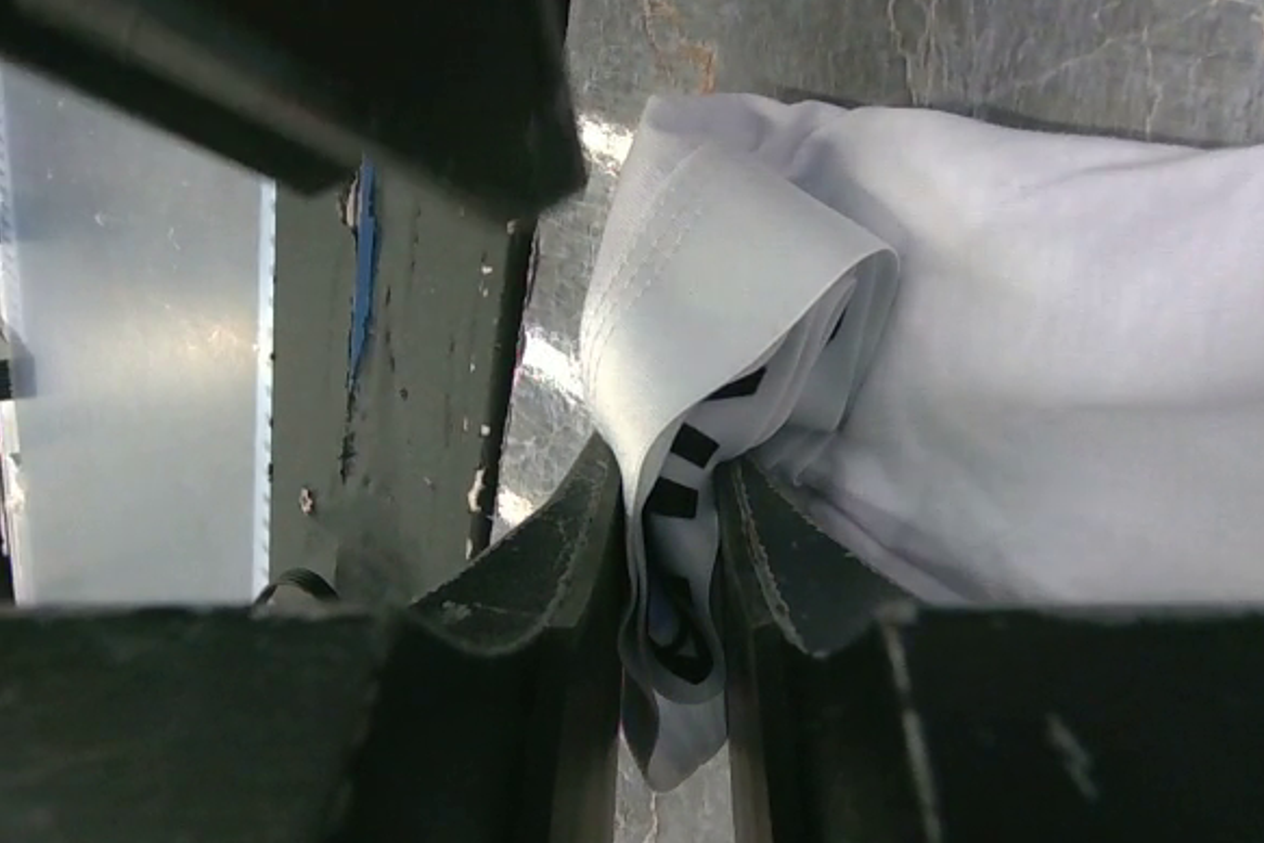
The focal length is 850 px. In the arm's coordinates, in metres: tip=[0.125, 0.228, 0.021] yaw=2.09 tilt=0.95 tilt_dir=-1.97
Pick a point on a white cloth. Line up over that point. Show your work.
White cloth: pixel (1106, 395)
Where the gripper would land: (726, 442)
Offset right in the image ~ 0.069 m
Offset up in the image ~ 0.023 m
Image right, in the arm's axes = (cos(yaw), sin(yaw)) = (cos(2.09), sin(2.09)) = (-0.496, 0.868)
Image up, in the arm's axes = (-sin(yaw), cos(yaw)) = (-0.868, -0.496)
Move = offset right * image right + offset up * image up = 0.069 * (-0.496, 0.868) + 0.023 * (-0.868, -0.496) = (-0.054, 0.048) m
New position = tip + move = (0.125, 0.228) + (-0.054, 0.048) = (0.071, 0.276) m
Length of the move = sqrt((-0.054)**2 + 0.048**2) = 0.072 m
Lined up before moving (within 0.02 m)? 0.072 >= 0.02, so no
